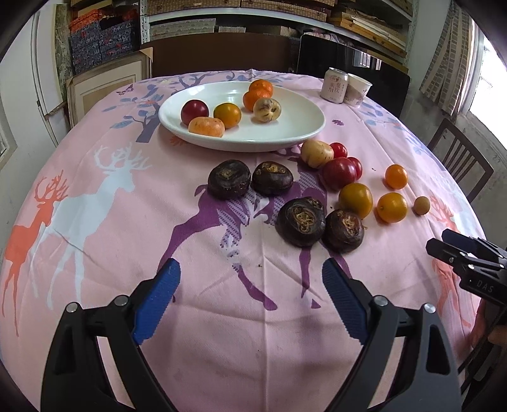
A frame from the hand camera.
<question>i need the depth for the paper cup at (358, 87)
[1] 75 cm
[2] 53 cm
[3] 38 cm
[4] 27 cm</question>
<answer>3</answer>
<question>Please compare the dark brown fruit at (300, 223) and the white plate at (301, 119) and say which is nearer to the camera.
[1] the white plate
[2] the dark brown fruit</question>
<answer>2</answer>
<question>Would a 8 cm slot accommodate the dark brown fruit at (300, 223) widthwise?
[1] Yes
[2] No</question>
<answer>1</answer>
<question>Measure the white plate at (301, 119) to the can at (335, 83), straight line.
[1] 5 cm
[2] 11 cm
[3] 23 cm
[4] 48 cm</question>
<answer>3</answer>
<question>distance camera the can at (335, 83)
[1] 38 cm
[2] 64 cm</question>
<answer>1</answer>
